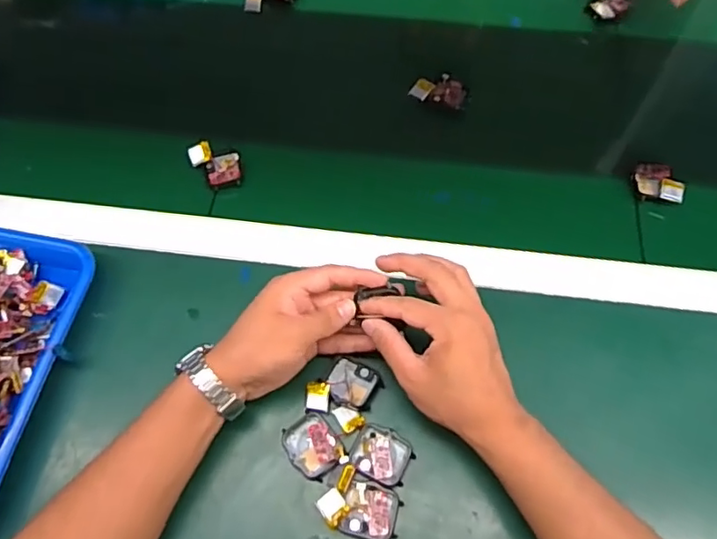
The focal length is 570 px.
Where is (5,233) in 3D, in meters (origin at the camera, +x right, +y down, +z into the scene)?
(-0.326, -0.033, 0.526)

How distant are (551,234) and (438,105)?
17.9 centimetres

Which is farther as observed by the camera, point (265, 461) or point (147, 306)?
point (147, 306)

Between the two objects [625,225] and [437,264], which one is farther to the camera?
[625,225]

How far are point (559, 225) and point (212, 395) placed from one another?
385 millimetres

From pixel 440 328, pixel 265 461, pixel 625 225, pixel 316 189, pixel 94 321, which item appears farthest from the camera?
pixel 316 189

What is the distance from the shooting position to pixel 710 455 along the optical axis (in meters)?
0.436

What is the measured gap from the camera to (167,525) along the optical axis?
1.349 feet

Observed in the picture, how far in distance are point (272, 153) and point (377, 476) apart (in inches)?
13.70

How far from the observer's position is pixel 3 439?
1.400 ft

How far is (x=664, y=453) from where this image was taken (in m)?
0.437

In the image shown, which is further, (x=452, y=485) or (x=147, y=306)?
(x=147, y=306)

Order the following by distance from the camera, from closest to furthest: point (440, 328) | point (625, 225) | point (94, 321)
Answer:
1. point (440, 328)
2. point (94, 321)
3. point (625, 225)

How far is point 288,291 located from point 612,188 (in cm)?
34.1

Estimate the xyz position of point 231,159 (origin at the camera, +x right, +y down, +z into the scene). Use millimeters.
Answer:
(-126, -109, 566)

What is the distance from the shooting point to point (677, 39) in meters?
0.772

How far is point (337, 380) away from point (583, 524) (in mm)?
205

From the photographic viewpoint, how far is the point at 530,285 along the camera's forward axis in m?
0.512

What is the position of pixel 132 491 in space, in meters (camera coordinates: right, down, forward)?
(-0.152, 0.149, 0.383)

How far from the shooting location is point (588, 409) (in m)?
0.460

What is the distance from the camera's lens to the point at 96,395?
18.32 inches

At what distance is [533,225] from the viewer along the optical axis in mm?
602

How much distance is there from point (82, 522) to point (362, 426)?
20.2cm
